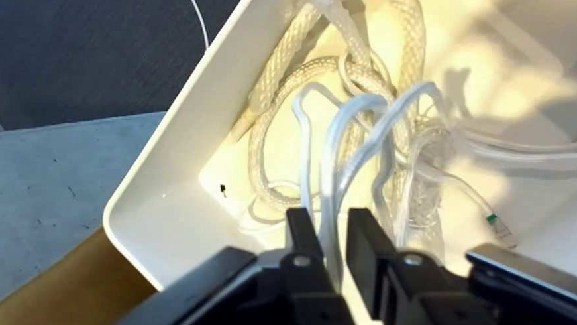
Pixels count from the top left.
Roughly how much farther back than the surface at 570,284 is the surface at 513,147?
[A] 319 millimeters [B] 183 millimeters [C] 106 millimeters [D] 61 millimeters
[A] 319 millimeters
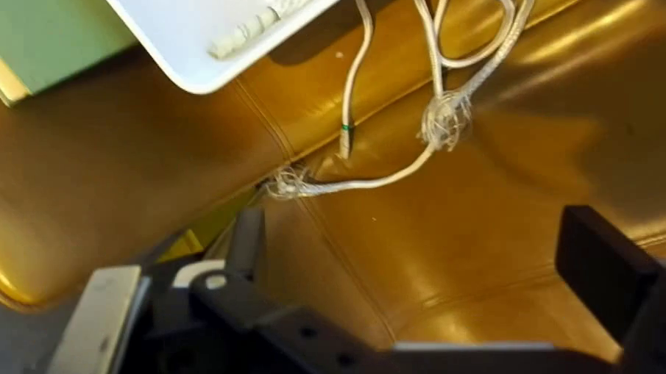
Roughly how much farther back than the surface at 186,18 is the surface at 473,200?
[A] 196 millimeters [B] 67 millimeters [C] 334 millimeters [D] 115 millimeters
[D] 115 millimeters
